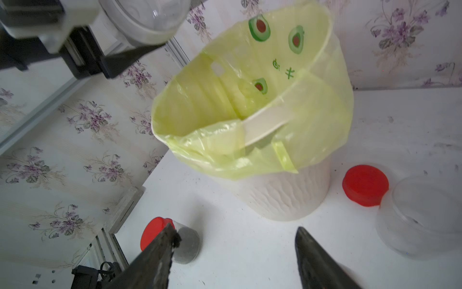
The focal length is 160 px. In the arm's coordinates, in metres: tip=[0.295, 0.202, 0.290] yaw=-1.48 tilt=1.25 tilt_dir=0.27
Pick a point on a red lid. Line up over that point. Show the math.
Red lid: pixel (364, 185)
Going straight down, the gripper lands at: (309, 281)
Error right in the image ≈ 0.139 m
Error up in the image ≈ 0.126 m
Image right, in the arm's axes = (cos(yaw), sin(yaw)) = (cos(-1.48), sin(-1.48)) = (0.091, -0.996)
Image up, in the arm's axes = (-sin(yaw), cos(yaw)) = (0.996, 0.091)
Move = error right · image right + error up · image up = 0.139 · (0.091, -0.996) + 0.126 · (0.996, 0.091) = (0.138, -0.127) m
New position = tip + move = (0.295, 0.202) + (0.138, -0.127) = (0.433, 0.075) m
Length of the move = √(0.138² + (-0.127)²) = 0.188 m
Lined up to begin with (within 0.02 m)? 0.188 ≥ 0.02, so no
